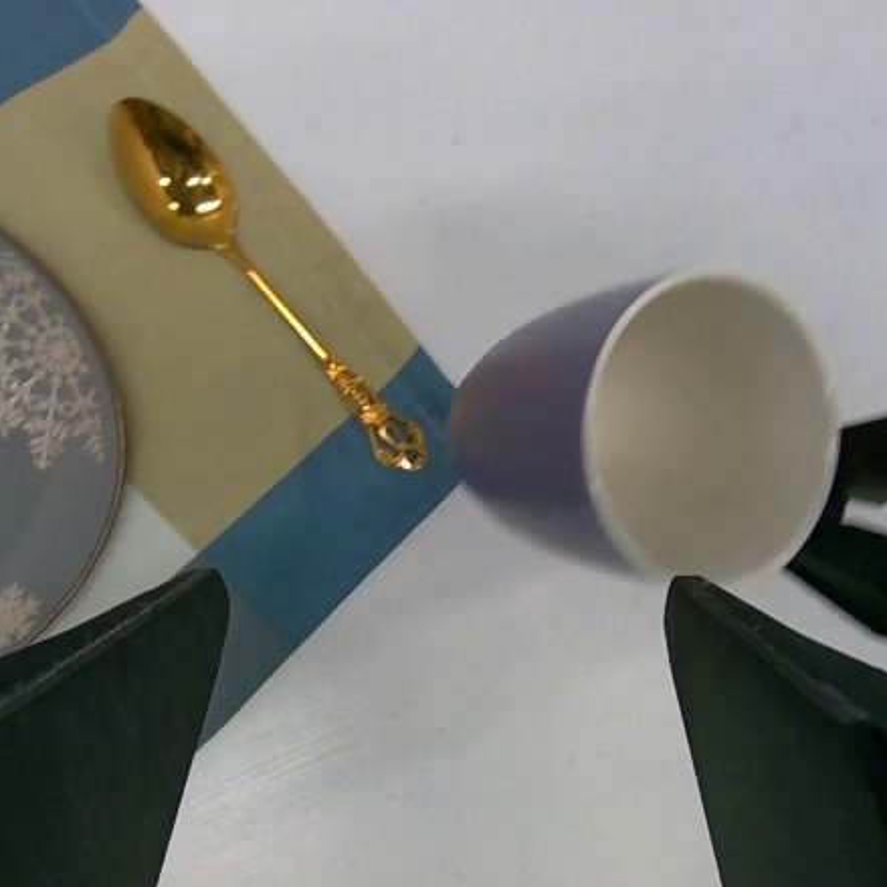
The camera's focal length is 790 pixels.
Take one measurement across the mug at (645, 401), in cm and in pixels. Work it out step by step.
Physical size: about 6.8 cm
Edges: (645, 281), (645, 572)
Size in the image = 572 - 281 = 291 px
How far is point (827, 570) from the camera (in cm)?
21.8
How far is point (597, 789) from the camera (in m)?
0.43
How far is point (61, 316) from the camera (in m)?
0.32
